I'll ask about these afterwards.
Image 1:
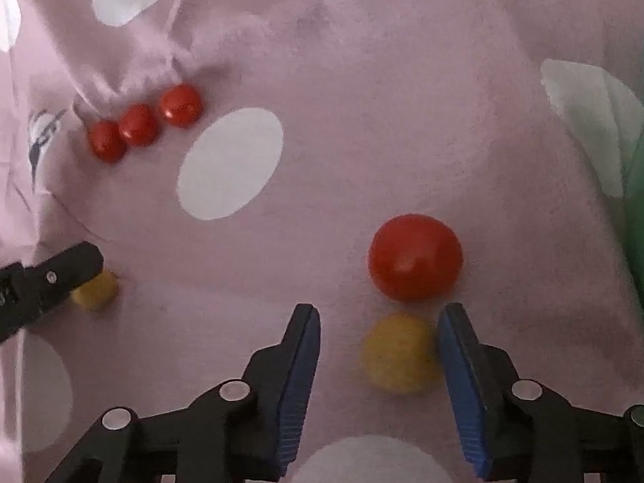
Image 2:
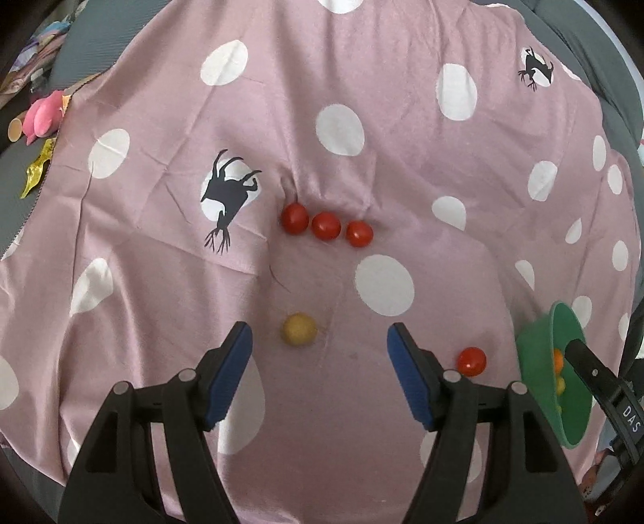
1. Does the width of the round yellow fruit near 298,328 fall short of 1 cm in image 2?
no
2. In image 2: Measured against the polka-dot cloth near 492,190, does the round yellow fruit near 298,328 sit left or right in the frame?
left
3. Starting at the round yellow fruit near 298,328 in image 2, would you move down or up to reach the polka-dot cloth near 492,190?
up
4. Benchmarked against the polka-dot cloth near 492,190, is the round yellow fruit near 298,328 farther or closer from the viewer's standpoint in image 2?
closer
